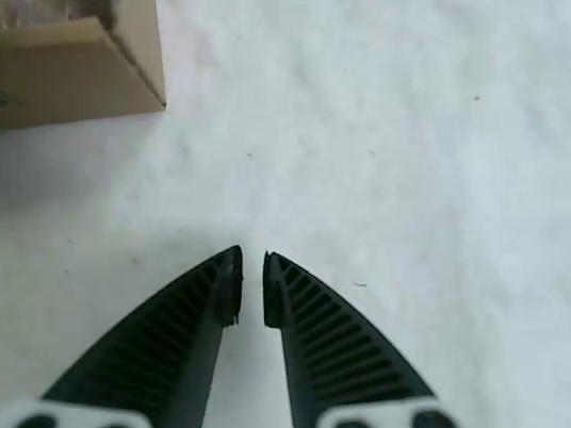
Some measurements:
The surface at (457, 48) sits 18.2 centimetres from the camera.
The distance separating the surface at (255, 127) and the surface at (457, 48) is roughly 8.1 centimetres.
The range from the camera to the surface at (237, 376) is 16.2 centimetres.
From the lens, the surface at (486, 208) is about 17.5 centimetres away.
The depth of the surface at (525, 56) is 18.2 centimetres.
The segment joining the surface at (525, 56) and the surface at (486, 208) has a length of 5.9 centimetres.
